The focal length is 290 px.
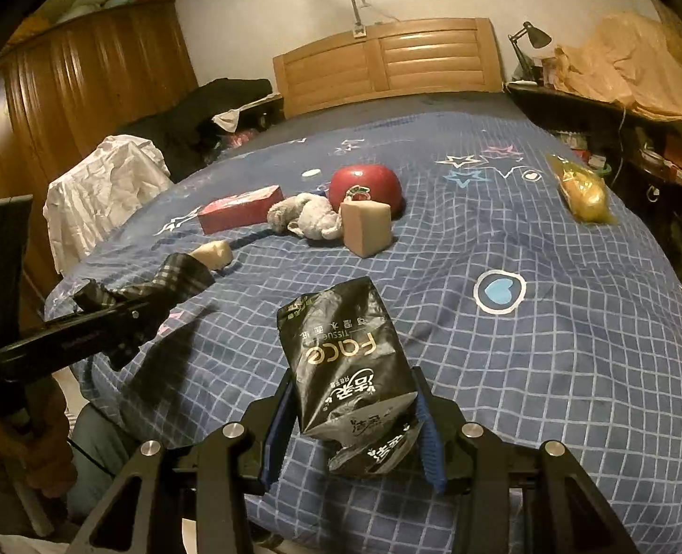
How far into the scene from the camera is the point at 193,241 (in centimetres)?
47.5

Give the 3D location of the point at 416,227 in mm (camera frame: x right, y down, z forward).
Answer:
(81, -54, 303)

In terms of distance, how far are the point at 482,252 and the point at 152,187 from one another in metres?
1.896

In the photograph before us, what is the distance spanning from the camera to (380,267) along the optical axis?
0.872ft

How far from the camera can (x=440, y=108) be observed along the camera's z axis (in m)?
1.161

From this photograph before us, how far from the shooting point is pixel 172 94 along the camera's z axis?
1.977 m

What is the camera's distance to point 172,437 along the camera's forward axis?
17.4 centimetres

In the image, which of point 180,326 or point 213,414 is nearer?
point 213,414

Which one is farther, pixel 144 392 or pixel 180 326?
pixel 180 326

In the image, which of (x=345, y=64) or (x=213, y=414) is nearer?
(x=213, y=414)

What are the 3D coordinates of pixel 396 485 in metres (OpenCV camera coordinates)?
(0.028, 0.106, 0.117)

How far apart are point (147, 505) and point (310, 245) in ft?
1.033

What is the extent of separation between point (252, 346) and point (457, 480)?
19.1 cm

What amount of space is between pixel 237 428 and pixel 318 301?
0.067 meters

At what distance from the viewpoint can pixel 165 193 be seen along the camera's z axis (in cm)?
115.4

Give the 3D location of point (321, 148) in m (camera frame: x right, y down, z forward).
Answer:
(-0.063, -0.399, 0.834)

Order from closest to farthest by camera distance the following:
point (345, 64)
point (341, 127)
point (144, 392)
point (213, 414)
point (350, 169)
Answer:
point (213, 414)
point (144, 392)
point (350, 169)
point (341, 127)
point (345, 64)

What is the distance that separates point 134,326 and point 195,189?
94.7cm

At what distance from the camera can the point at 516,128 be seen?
2.016ft

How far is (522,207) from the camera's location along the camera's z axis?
0.908 feet

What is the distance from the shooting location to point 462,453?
65mm

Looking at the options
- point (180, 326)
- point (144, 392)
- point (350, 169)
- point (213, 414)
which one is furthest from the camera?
point (350, 169)

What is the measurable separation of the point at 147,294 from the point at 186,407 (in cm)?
9.5
